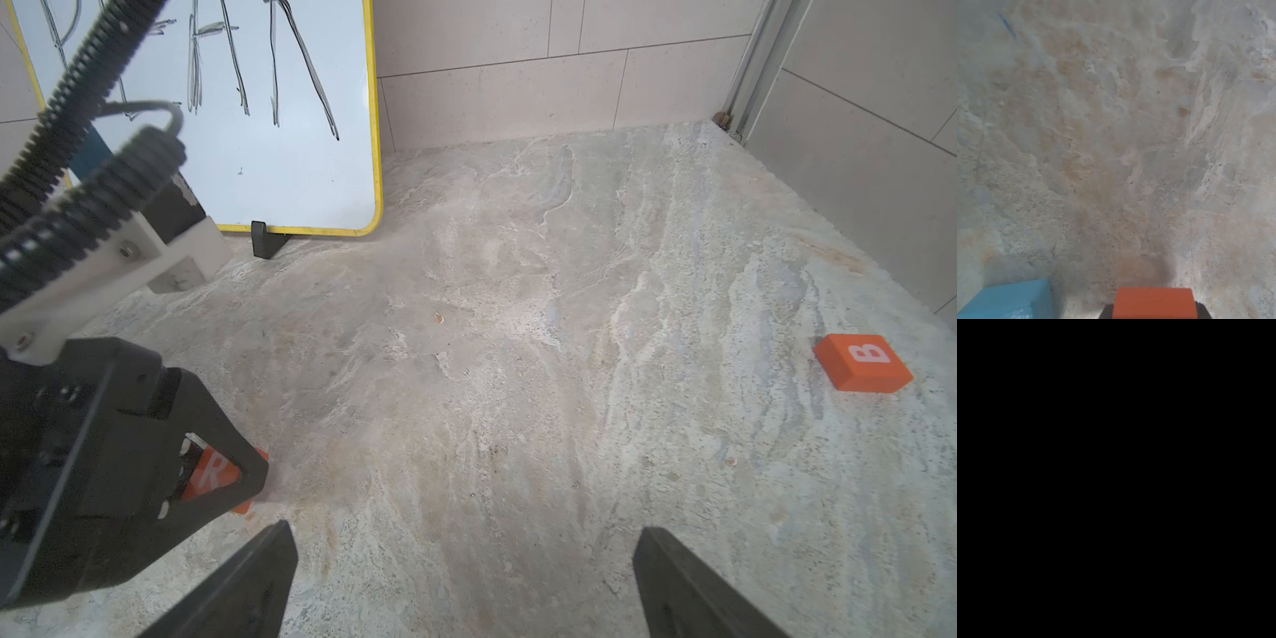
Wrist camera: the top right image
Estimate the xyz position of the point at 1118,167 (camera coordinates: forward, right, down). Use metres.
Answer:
(0.102, 0.001, 0.004)

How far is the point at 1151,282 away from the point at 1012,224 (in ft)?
0.218

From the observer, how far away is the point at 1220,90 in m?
0.099

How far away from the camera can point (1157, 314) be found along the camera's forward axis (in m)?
0.073

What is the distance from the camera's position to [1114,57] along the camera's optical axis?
0.100m

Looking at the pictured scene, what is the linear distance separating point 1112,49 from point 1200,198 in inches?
2.81

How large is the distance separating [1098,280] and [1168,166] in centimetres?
5.9

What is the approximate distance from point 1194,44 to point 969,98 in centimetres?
9.3

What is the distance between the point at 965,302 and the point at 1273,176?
0.149m

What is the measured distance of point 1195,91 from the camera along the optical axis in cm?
9.9

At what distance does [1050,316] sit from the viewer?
4.07 inches

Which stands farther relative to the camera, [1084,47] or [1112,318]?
[1084,47]

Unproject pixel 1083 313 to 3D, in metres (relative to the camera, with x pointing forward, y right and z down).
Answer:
(0.106, -0.015, 0.067)

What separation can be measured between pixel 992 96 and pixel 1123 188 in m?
0.062

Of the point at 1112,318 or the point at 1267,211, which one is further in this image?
the point at 1267,211

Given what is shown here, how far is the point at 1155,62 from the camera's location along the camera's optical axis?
0.099m

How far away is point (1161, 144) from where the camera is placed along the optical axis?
0.101 metres

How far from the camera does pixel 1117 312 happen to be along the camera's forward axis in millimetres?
76

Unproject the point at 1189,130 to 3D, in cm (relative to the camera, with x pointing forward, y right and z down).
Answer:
(10.0, 3.3, -1.2)

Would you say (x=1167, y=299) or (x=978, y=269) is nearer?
(x=1167, y=299)

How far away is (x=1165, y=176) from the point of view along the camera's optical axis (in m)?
0.102
